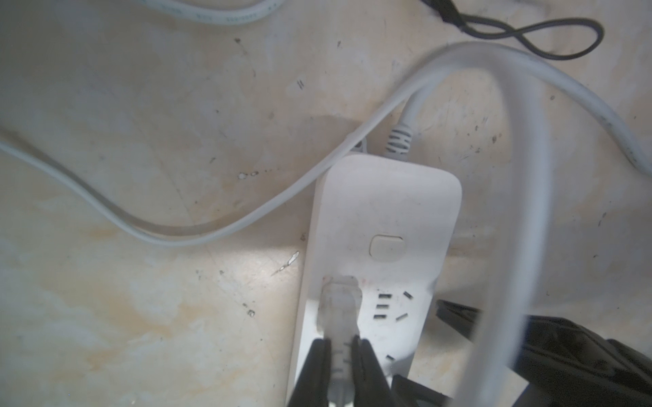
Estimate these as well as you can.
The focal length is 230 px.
* **straight-line distance the beige tabletop at 142,123 to the power strip at 388,205:** 4in.
* **the power strip at 388,205 observed depth:** 4in.
* **closer one (the translucent white plug at 340,307, the spot at 427,128):** The translucent white plug at 340,307.
* **Euclidean distance the spot at 593,103 to the translucent white plug at 340,307:** 8in.
* **camera-to-spot at 331,207 distance:** 4in.
* **the switch button at 386,248 range from camera:** 4in.
* **camera-to-beige tabletop at 142,123 distance:** 4in.
